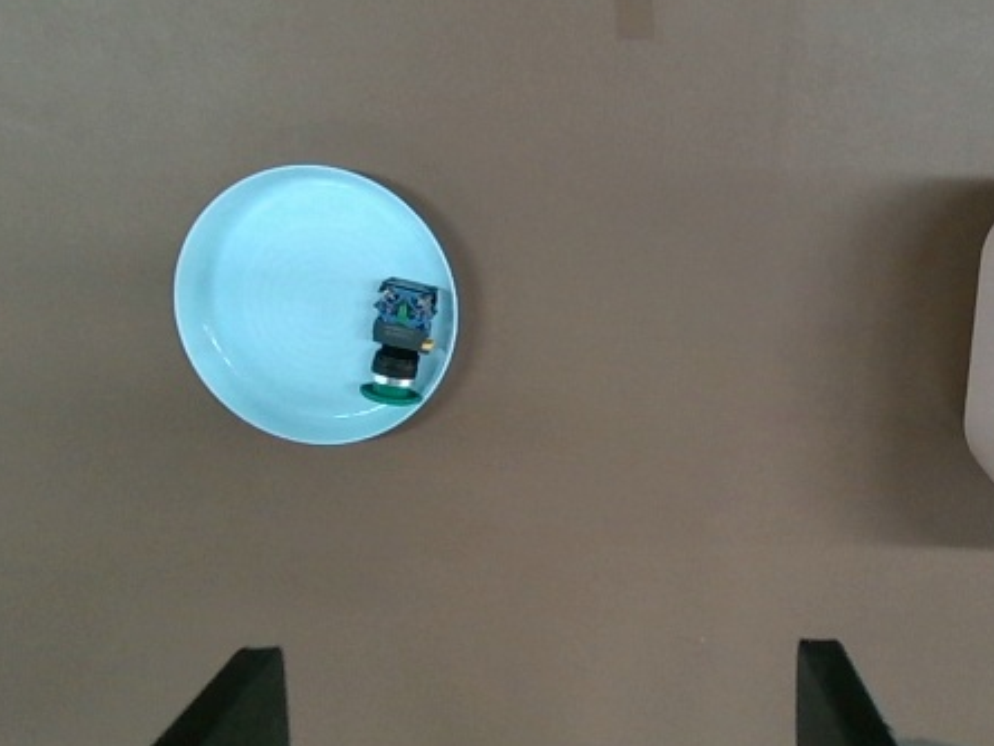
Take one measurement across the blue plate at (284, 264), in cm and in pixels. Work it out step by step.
Physical size: about 18.4 cm
Edges: (316, 166), (316, 443)
Apparent size = 443 - 166 = 277 px
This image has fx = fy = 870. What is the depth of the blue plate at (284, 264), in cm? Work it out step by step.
Distance from the camera = focal length * physical size / apparent size = 870 * 18.4 / 277 = 57.8 cm
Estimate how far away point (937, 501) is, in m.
0.601
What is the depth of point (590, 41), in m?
0.536
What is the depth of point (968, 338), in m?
0.574
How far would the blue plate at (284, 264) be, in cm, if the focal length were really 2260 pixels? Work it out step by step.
Distance from the camera = focal length * physical size / apparent size = 2260 * 18.4 / 277 = 150.1 cm
